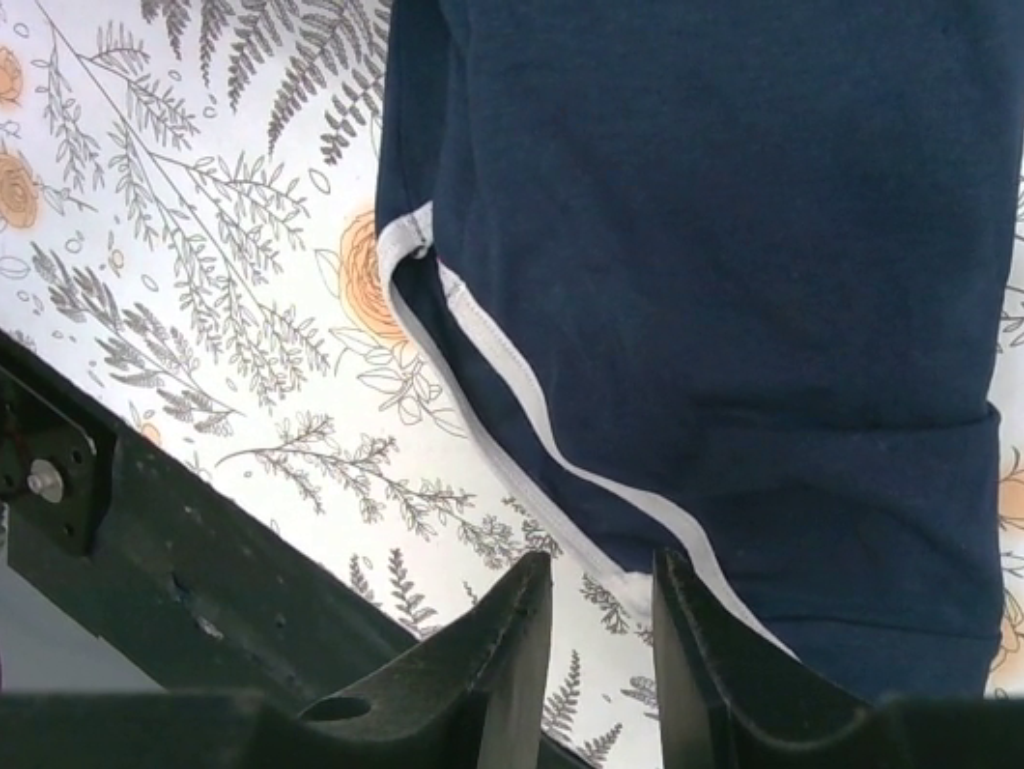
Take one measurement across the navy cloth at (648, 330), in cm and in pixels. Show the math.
Real size ≈ 14.9 cm
Opposite edges: (416, 316), (993, 352)
Apparent size = √((993 - 416)² + (352 - 316)²) = 578 px
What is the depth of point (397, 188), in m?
0.201
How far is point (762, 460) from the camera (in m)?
0.179
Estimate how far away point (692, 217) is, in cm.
17.3
